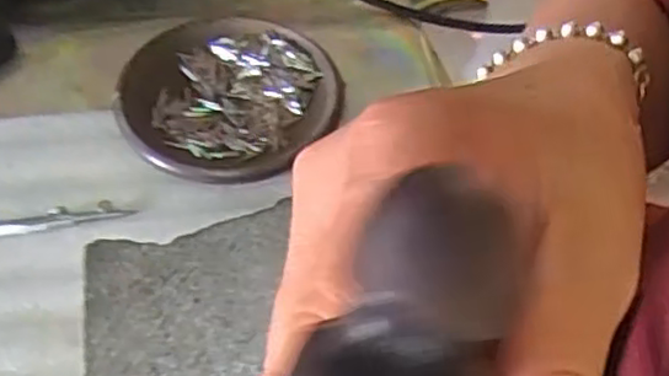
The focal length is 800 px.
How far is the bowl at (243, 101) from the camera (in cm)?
42.2
